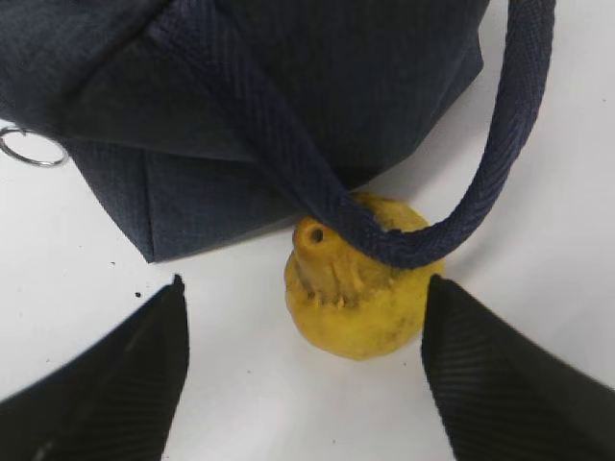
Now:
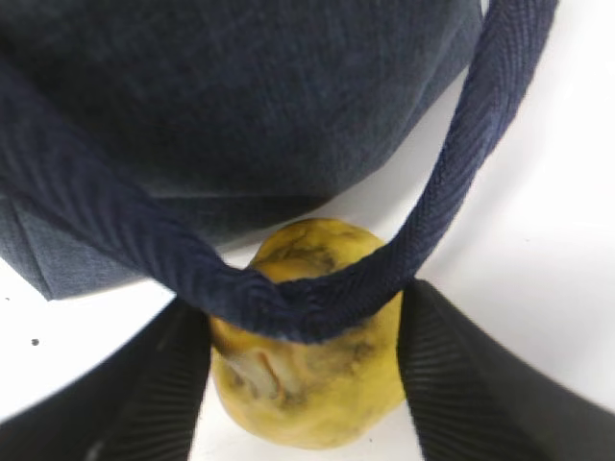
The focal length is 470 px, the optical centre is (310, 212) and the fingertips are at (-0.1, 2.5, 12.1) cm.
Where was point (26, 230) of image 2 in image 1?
[150, 199]
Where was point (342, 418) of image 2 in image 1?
[383, 324]
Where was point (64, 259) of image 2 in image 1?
[174, 224]
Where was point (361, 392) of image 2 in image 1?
[396, 304]
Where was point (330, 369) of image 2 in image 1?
[374, 279]
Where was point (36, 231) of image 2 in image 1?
[159, 199]
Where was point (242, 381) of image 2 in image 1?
[313, 294]
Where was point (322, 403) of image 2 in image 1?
[369, 310]
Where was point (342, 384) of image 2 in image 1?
[382, 295]
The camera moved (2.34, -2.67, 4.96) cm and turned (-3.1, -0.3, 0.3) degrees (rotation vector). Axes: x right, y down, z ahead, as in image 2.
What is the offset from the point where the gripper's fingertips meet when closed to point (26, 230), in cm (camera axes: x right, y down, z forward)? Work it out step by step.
In image 1: (150, 199)
Lens distortion: small
Corrected for the turn = (150, 199) rotated by (3.1, 0.3, -0.3) degrees = (152, 174)
Disparity in x = 152 - 26 = 126 px
Pixels from centre = 152 - 310 = -158 px
Depth = (focal length * move right - pixels from centre * move ahead) / disparity = (470 * 2.34 - (-158) * 4.96) / 126 = (1099.8 - (-783.68)) / 126 = 1883.48 / 126 = 14.9 cm
Right of the camera = (x - centre x) * depth / focal length = (26 - 310) * 14.9 / 470 = -9.0 cm
Down from the camera = (y - centre y) * depth / focal length = (230 - 212) * 14.9 / 470 = 0.6 cm
From the fingertips = (right, down, depth) - fingertips = (-9.0, 0.6, 14.9) - (-0.1, 2.5, 12.1) = (-8.9, -1.9, 2.8) cm
Between the fingers? no
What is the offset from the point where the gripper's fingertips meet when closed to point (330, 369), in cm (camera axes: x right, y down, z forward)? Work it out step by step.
In image 1: (374, 279)
Lens distortion: small
Corrected for the turn = (374, 279) rotated by (3.1, 0.3, -0.3) degrees = (376, 253)
Disparity in y = 253 - 369 = -116 px
Pixels from centre = 253 - 212 = 41 px
Depth = (focal length * move down - pixels from centre * move ahead) / disparity = (470 * (-2.67) - 41 * 4.96) / (-116) = (-1254.9 - 203.36) / (-116) = -1458.26 / (-116) = 12.6 cm
Right of the camera = (x - centre x) * depth / focal length = (330 - 310) * 12.6 / 470 = 0.5 cm
Down from the camera = (y - centre y) * depth / focal length = (369 - 212) * 12.6 / 470 = 4.2 cm
From the fingertips = (right, down, depth) - fingertips = (0.5, 4.2, 12.6) - (-0.1, 2.5, 12.1) = (0.6, 1.7, 0.5) cm
Between the fingers? maybe
